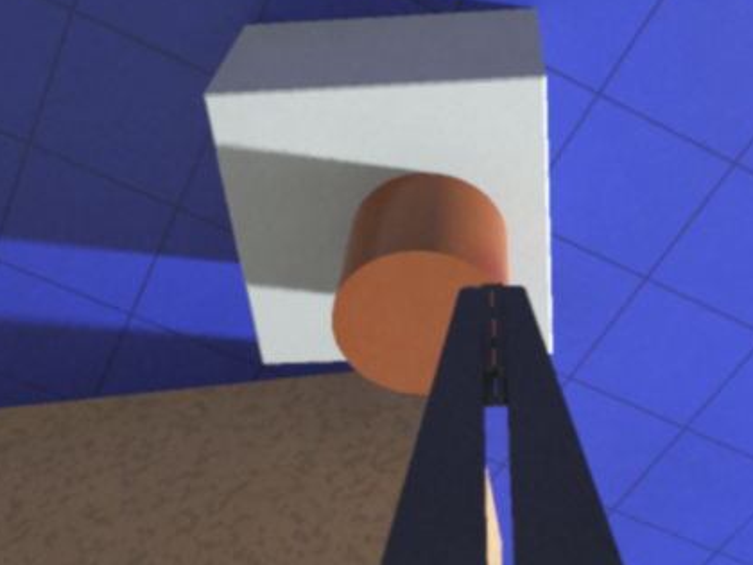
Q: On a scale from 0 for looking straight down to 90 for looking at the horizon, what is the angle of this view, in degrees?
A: 36
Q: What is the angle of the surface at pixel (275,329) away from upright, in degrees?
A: 90
